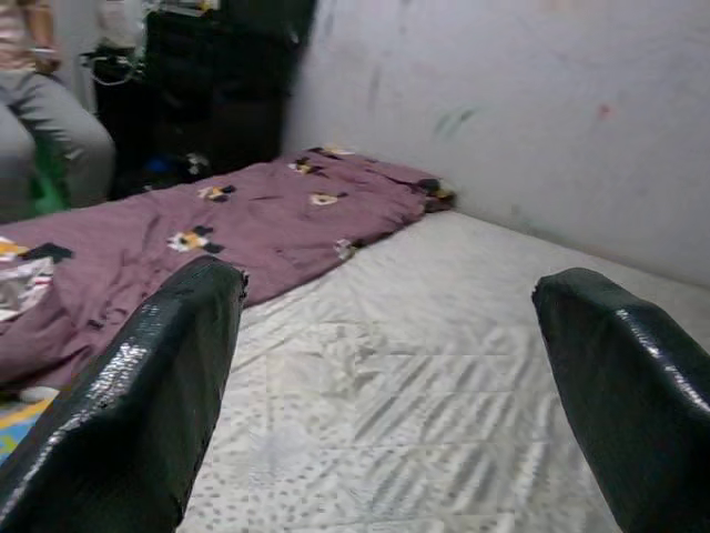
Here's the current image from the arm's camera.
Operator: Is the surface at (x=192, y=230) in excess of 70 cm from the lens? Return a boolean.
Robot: true
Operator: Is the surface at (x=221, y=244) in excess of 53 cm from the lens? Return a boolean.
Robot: true
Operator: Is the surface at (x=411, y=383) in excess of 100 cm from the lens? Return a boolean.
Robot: false
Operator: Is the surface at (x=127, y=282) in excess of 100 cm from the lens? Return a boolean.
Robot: false
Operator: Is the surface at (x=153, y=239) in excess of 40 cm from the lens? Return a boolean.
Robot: true
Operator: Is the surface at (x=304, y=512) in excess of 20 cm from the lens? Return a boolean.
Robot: true
